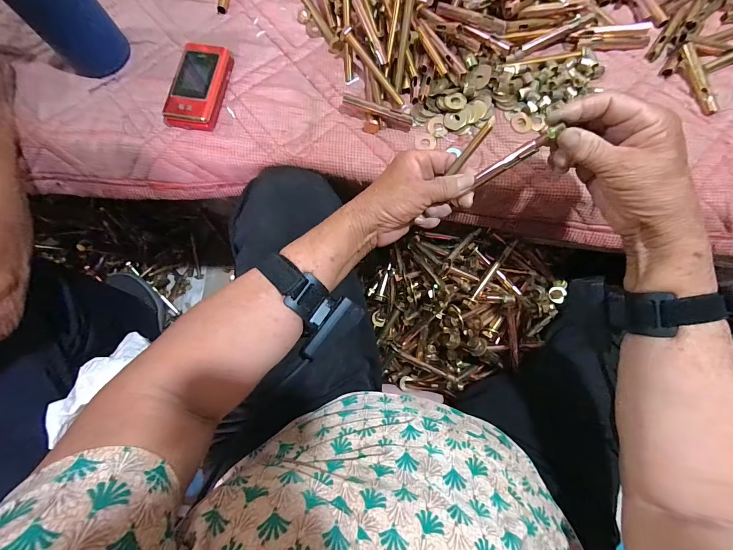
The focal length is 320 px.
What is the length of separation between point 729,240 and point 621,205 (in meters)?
0.222

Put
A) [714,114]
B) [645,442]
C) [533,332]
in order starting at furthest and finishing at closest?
[533,332], [714,114], [645,442]

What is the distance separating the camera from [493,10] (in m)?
0.388

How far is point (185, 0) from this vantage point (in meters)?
0.435

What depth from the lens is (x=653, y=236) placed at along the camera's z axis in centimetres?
26.3

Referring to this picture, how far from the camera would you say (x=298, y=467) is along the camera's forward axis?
0.869 ft

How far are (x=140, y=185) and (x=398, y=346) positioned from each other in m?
0.416

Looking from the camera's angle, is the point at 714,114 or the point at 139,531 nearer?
the point at 139,531

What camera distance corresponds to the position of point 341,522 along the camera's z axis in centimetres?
21.7

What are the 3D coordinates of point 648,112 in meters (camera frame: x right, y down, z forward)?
(0.213, -0.122, 0.246)

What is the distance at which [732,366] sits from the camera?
0.247 meters

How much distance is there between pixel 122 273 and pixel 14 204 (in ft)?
1.679

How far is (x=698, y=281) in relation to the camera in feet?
0.826

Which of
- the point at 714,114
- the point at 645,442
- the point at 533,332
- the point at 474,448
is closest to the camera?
the point at 645,442

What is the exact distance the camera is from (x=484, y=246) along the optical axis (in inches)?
18.97

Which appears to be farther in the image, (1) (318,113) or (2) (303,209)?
(1) (318,113)

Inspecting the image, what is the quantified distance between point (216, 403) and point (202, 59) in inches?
15.39

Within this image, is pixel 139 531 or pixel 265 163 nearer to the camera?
pixel 139 531

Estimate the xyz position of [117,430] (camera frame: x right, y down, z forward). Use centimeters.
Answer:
(-15.9, 9.9, 20.8)

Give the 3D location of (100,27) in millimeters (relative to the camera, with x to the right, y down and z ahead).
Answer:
(-313, -291, 383)

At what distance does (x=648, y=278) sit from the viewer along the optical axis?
0.272 m

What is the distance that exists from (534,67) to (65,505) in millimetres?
547

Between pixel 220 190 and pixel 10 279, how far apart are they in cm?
22.2
